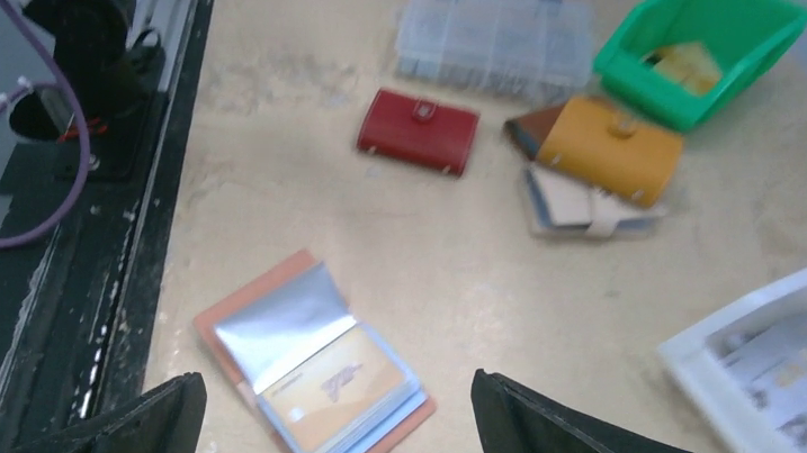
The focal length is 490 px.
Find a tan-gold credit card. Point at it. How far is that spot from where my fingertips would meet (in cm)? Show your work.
Where the fingertips would meet: at (337, 395), depth ≈ 14.6 cm
Tan-gold credit card: at (328, 392), depth ≈ 33.3 cm
Forward = object depth − fingertip depth = 33.3 − 14.6 = 18.7 cm
Right of the fingertips ≈ -0.9 cm
Down from the fingertips ≈ 4.4 cm
Straight-line distance = √(forward² + right² + down²) = √(18.7² + (-0.9)² + 4.4²) = 19.2 cm
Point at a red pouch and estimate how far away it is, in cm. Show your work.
Pixel: (418, 129)
Edges: (365, 117), (471, 145)
Size in the image = √((471 − 365)² + (145 − 117)²) = 110 px
Actual size ≈ 10.4 cm
Depth = focal length × actual size / size in the image = 490 × 10.4 / 110 = 46.3 cm
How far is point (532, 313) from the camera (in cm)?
39.0
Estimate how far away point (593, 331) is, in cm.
38.2
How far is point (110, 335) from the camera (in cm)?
37.1
